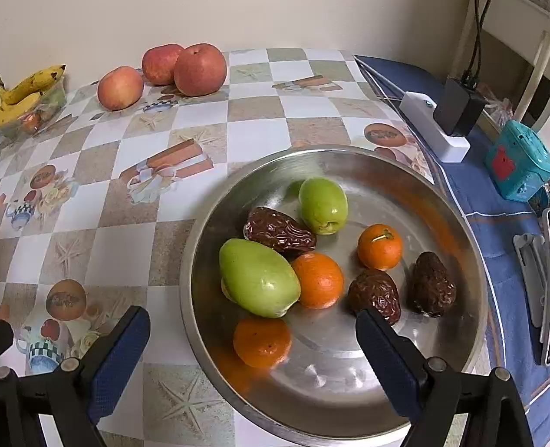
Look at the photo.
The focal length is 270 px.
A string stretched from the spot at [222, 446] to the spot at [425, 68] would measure 702 mm.
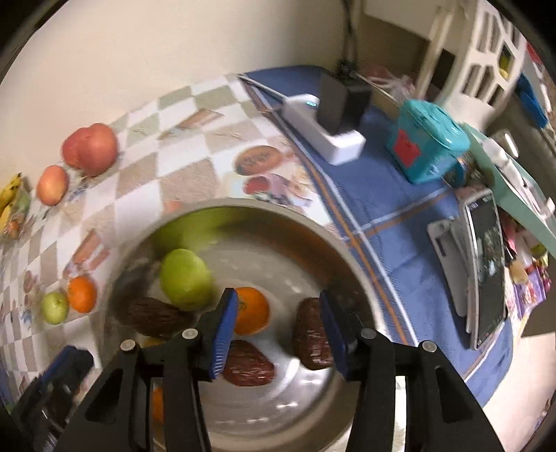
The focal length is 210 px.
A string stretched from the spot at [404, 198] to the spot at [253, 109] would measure 241 mm.
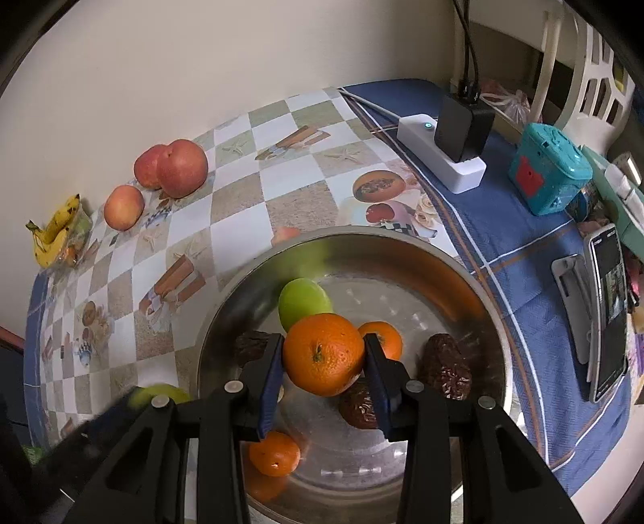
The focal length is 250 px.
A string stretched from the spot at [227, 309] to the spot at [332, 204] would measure 134 mm.
